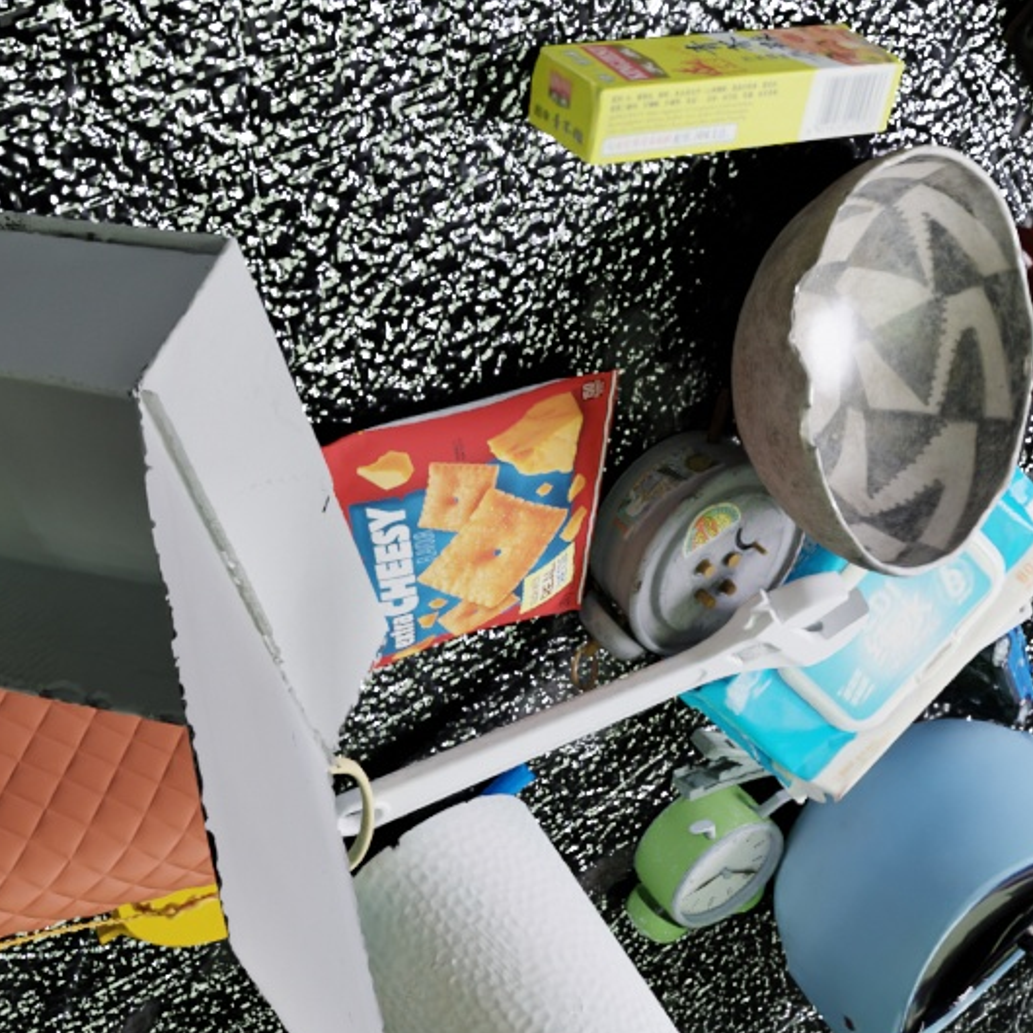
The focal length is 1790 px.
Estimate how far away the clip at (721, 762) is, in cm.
100.4
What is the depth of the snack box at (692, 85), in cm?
66.7
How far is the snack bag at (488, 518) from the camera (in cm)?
73.7
